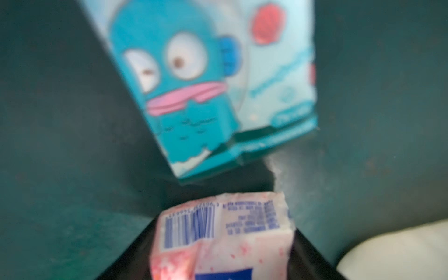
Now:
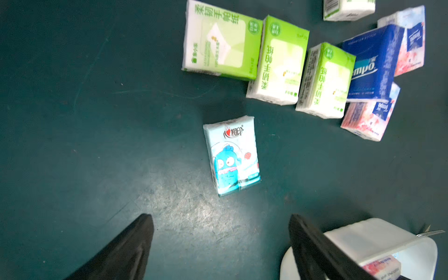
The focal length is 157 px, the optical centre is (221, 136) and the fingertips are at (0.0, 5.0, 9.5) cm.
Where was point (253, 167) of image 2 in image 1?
[294, 81]
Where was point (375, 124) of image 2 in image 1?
out of view
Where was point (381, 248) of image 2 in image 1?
out of view
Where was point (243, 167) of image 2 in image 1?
[249, 84]
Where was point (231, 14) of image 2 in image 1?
out of view
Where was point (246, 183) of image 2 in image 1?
[266, 140]
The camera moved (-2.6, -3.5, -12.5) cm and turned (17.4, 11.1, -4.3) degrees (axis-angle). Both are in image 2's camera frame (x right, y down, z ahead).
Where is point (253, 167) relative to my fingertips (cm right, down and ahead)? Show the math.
In image 1: (294, 81)
Lens distortion: small
Corrected for the turn = (294, 81) rotated by (-17.4, -11.1, 4.3) degrees = (259, 137)
Parallax in y = 137 - 167 = -30 px
Pixels from centre = 137 - 136 = 1 px
Depth = (focal length * move down - pixels from centre * move ahead) / parallax = (157 * (-3.5) - 1 * (-12.5)) / (-30) = (-549.5 - (-12.5)) / (-30) = -537 / (-30) = 17.9 cm
Right of the camera ≈ 3.6 cm
Down from the camera ≈ 3.3 cm
From the fingertips = (right, down, depth) - fingertips = (3.6, 3.3, 17.9) - (0.0, 5.0, 9.5) = (3.6, -1.7, 8.4) cm
Between the fingers? no
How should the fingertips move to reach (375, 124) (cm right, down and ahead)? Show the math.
In image 1: out of view, so can't triangulate
Depth by eye ≈ 20.6 cm
Right of the camera = (x - centre x) * depth / focal length = (375 - 221) * 20.6 / 157 = 20.2 cm
Down from the camera = (y - centre y) * depth / focal length = (124 - 136) * 20.6 / 157 = -1.6 cm
From the fingertips = (right, down, depth) - fingertips = (20.2, -1.6, 20.6) - (0.0, 5.0, 9.5) = (20.2, -6.6, 11.1) cm
Between the fingers? no
